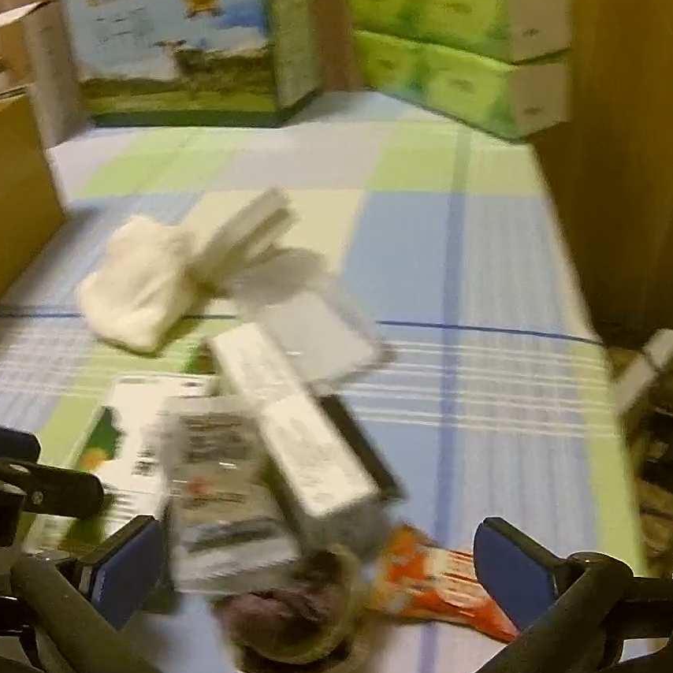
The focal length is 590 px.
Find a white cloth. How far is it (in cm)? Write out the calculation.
Pixel: (137, 292)
Opposite edges: (106, 340), (179, 227)
Apparent size = sqrt((179 - 106)^2 + (340 - 227)^2) = 135 px
Real size: about 8.6 cm
Depth = focal length * real size / apparent size = 590 * 8.6 / 135 = 37.6 cm
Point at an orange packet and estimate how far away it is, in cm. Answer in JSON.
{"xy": [422, 581], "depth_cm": 21.3}
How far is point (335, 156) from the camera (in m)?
0.531
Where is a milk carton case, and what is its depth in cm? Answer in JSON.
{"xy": [207, 36], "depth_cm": 54.2}
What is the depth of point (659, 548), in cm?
53.9
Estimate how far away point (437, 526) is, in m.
0.251
